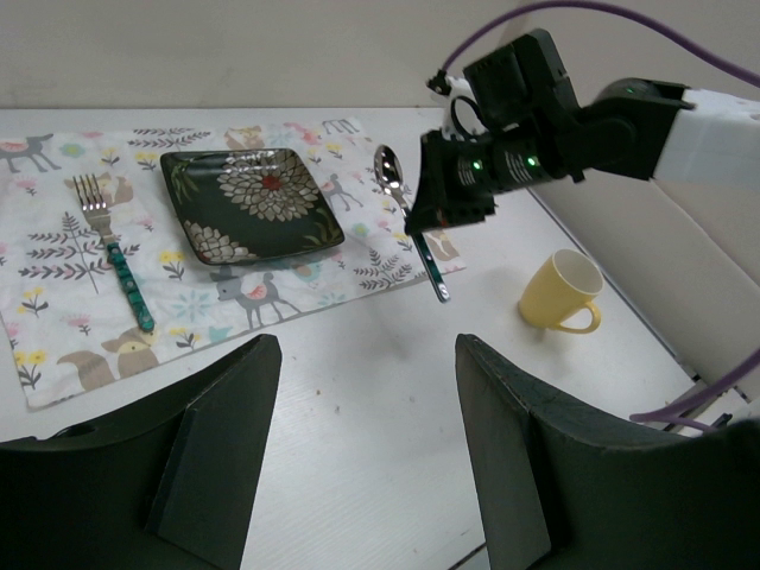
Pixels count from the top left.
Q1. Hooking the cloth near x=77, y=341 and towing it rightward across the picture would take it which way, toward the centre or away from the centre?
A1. Toward the centre

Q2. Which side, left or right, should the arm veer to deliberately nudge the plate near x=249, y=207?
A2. Left

